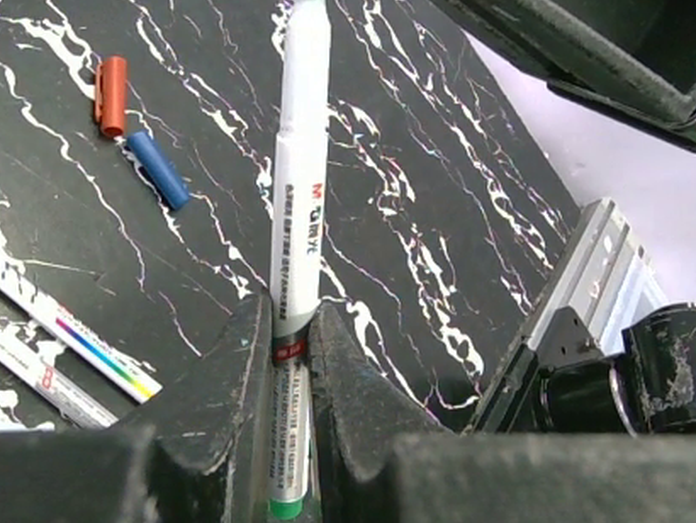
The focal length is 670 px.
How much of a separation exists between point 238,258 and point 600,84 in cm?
24.8

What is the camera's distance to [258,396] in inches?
4.48

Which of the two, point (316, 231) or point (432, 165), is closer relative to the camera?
point (316, 231)

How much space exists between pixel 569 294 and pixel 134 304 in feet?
1.299

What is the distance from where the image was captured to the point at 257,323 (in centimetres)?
13.0

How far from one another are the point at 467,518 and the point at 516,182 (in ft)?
1.899

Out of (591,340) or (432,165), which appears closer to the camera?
(432,165)

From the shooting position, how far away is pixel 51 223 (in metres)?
0.280

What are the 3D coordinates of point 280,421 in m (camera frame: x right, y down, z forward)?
(-0.015, 0.035, 0.148)

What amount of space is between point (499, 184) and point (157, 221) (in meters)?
0.333

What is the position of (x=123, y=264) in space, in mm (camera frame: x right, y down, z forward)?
(-103, 1, 298)

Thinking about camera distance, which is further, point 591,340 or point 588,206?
point 588,206

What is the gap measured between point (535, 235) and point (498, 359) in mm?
146

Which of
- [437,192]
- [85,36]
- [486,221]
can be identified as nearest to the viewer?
[85,36]

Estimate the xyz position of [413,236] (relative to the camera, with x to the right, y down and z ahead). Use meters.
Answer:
(0.044, -0.017, 0.457)

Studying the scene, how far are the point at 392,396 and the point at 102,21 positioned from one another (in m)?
0.313

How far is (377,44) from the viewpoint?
0.513 meters

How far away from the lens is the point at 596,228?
0.657 meters

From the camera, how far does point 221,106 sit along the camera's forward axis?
37.6cm

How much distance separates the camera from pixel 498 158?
0.581 meters

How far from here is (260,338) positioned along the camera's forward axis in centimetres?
12.3

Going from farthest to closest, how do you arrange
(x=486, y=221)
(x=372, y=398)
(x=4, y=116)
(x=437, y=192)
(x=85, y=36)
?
(x=486, y=221) > (x=437, y=192) > (x=85, y=36) > (x=4, y=116) > (x=372, y=398)

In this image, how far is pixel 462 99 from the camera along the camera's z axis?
0.574 metres
